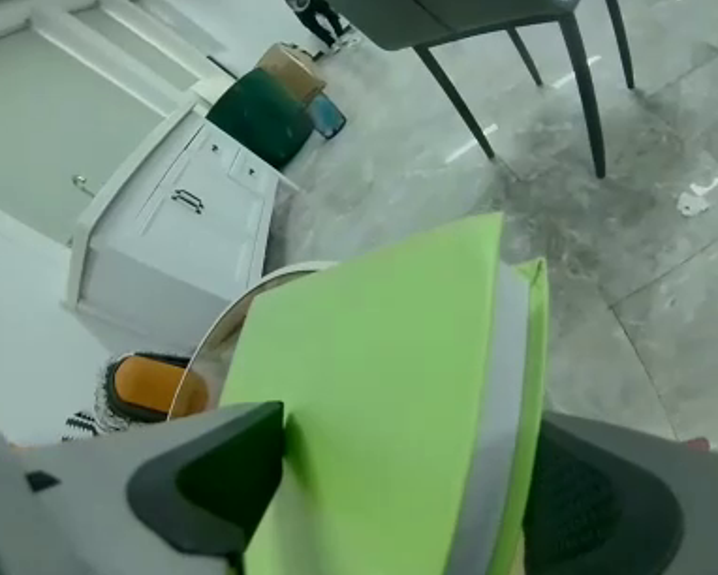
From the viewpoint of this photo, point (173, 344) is 117.6 cm away.
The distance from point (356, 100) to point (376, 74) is 29.0 cm.
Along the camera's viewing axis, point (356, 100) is 176.5 cm out.
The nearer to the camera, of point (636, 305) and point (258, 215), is point (636, 305).
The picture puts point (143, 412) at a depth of 48.7 cm.
